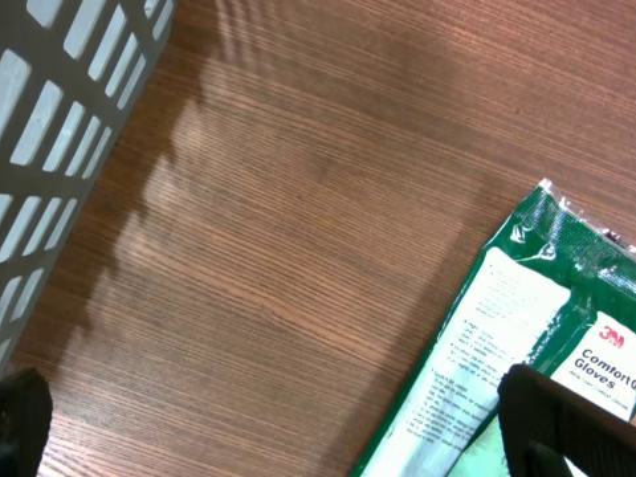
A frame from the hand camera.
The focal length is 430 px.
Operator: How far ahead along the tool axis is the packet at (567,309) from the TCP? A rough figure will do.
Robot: Roughly 13 cm.
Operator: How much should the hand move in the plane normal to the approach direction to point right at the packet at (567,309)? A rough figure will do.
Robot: 17 cm to the right, 7 cm down.
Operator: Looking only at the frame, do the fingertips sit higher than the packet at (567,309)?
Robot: No.
